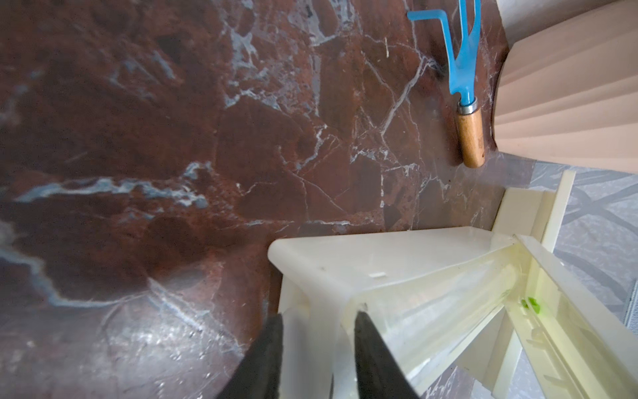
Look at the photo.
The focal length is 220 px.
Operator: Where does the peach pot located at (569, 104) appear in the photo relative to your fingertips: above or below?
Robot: Above.
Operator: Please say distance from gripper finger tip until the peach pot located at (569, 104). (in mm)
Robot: About 363 mm.
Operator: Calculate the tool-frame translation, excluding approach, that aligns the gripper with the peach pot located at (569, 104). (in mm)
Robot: 288 mm to the right; 63 mm up.
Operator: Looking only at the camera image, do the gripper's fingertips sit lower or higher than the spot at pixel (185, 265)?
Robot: Lower.
